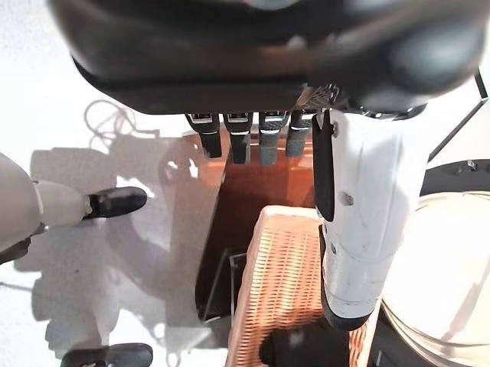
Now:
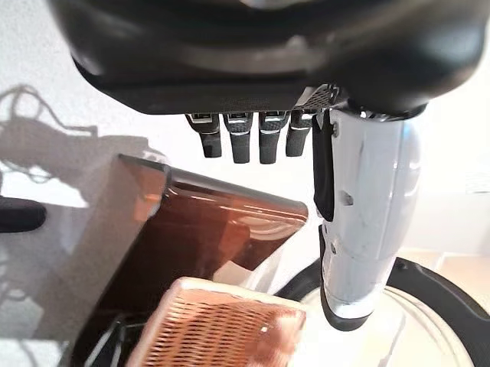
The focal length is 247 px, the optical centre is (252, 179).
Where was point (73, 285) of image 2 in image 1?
[180, 246]
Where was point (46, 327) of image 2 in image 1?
[171, 279]
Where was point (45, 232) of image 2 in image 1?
[149, 209]
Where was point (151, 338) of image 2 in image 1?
[252, 261]
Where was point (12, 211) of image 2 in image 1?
[122, 196]
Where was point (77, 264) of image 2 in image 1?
[178, 229]
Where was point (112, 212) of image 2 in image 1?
[192, 183]
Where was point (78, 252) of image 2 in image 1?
[176, 220]
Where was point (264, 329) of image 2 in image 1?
hidden
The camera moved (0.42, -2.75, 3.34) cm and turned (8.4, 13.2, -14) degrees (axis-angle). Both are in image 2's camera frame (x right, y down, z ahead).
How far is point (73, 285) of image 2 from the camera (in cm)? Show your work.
In image 1: (180, 246)
Lens distortion: small
Without the rotation = (180, 246) rotated by (-8.4, -13.2, 14) degrees = (85, 266)
Shift in y = 266 − 285 = -19 px
Pixels from centre = 266 − 179 = 87 px
Depth = (focal length × move down − pixels from centre × move ahead) / shift = (247 × (-2.75) − 87 × 3.34) / (-19) = (-679.25 − 290.58) / (-19) = -969.83 / (-19) = 51.0 cm
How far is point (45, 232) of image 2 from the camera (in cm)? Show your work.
In image 1: (149, 209)
Lens distortion: small
Without the rotation = (149, 209) rotated by (-8.4, -13.2, 14) degrees = (60, 215)
Shift in y = 215 − 232 = -17 px
Pixels from centre = 215 − 179 = 36 px
Depth = (focal length × move down − pixels from centre × move ahead) / shift = (247 × (-2.75) − 36 × 3.34) / (-17) = (-679.25 − 120.24) / (-17) = -799.49 / (-17) = 47.0 cm
